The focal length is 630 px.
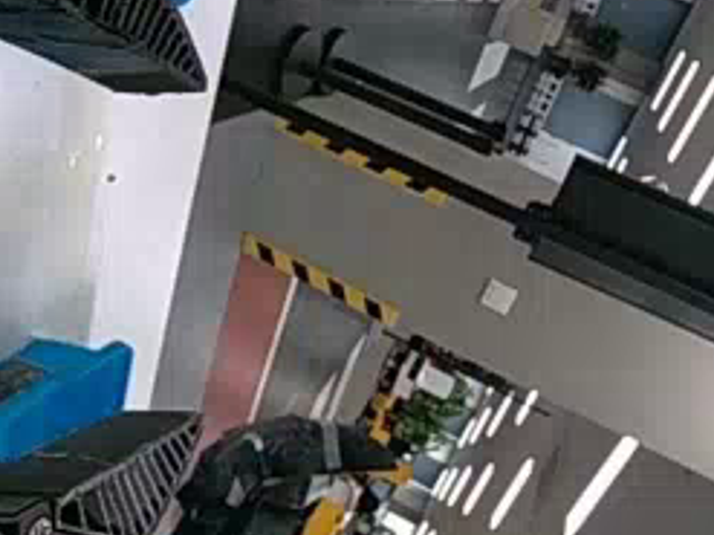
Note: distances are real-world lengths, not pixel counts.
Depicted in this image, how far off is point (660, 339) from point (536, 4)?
5.346 meters

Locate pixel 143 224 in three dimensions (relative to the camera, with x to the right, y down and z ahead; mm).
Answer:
(-216, -45, 664)

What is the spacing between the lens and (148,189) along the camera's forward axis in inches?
25.24

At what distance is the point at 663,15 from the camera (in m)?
10.944

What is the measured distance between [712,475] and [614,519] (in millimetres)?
2129

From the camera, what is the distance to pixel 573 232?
1.618 metres

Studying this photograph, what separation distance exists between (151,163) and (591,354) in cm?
225.1

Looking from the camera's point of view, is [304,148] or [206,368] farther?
[206,368]

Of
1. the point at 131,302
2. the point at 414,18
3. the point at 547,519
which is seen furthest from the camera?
the point at 547,519

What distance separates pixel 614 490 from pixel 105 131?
4.916m

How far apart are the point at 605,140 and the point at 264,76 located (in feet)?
35.040

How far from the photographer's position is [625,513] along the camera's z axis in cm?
419.2

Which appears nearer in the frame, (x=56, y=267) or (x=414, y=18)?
(x=56, y=267)

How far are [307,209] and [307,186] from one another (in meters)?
0.102

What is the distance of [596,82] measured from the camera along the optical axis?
11556 mm

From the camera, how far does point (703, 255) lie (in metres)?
1.570

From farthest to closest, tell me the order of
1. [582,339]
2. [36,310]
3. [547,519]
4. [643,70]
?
[643,70]
[547,519]
[582,339]
[36,310]

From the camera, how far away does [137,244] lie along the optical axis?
671 mm

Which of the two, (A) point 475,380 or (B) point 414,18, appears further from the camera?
(A) point 475,380

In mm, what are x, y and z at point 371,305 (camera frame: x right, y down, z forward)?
(72, 165, 2779)

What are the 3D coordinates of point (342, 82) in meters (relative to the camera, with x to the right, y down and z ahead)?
(-0.052, -0.742, 2.504)

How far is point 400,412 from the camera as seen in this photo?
32.824 feet

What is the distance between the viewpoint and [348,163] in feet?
8.479
